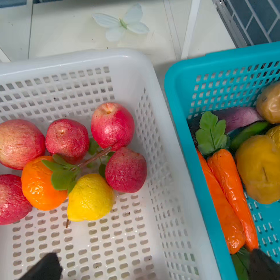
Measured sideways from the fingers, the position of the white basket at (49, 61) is 11.6 cm to the left.
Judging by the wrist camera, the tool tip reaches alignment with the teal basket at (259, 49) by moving up.
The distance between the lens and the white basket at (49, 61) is 22.8 cm.
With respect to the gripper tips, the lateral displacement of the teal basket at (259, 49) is 14.4 cm to the right.
